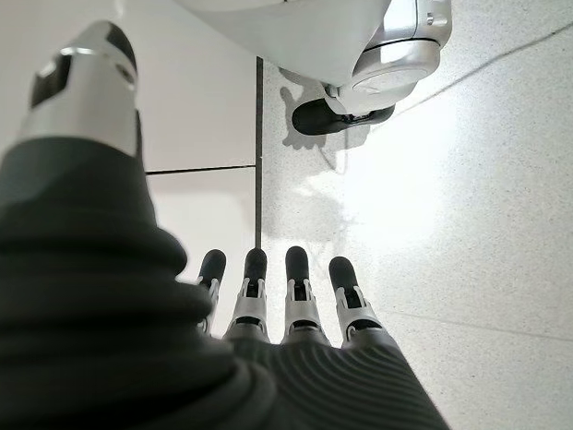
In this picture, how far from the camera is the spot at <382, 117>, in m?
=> 0.561
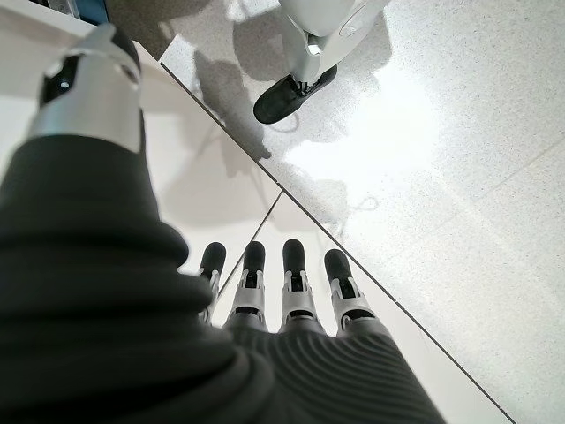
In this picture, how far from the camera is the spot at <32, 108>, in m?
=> 0.237
